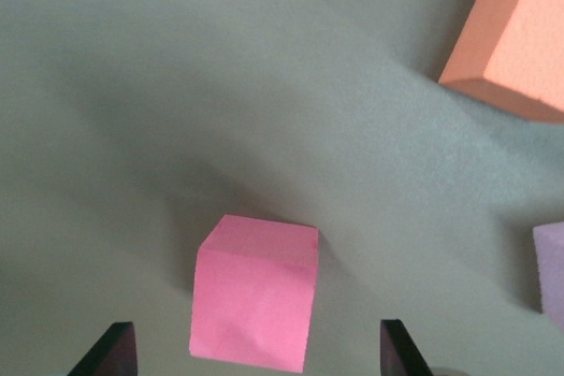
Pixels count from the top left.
how long is the thing, the pink block at [256, 269]
Somewhere around 8 cm.
Am I right that the pink block at [256, 269] is wider than 8 cm? Answer yes or no.
no
What's the distance to the pink block at [256, 269] from the camera position?
19 cm or so.
